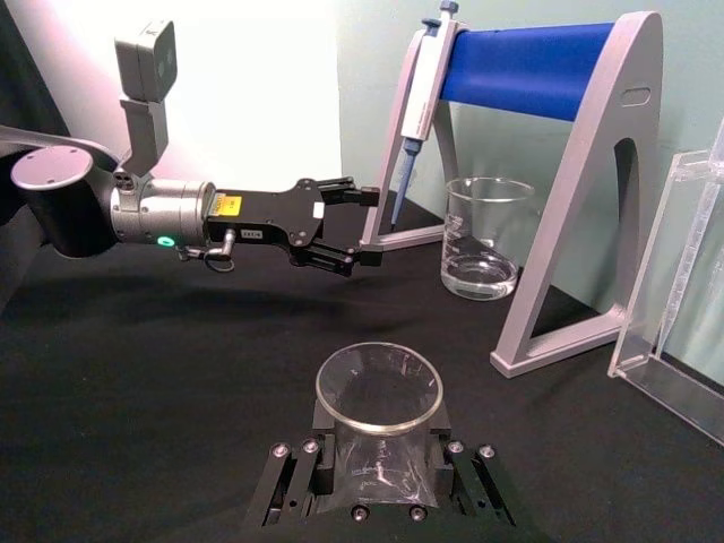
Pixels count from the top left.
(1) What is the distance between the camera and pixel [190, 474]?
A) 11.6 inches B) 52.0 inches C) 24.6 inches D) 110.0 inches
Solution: A
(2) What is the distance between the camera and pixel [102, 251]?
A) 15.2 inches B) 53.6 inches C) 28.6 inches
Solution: A
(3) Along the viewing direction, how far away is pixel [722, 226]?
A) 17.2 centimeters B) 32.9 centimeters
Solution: B
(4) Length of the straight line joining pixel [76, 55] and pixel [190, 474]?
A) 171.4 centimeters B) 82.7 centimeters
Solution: B
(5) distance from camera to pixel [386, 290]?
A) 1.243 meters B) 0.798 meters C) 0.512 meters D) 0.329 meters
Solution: C
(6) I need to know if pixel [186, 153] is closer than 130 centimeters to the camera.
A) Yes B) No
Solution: A
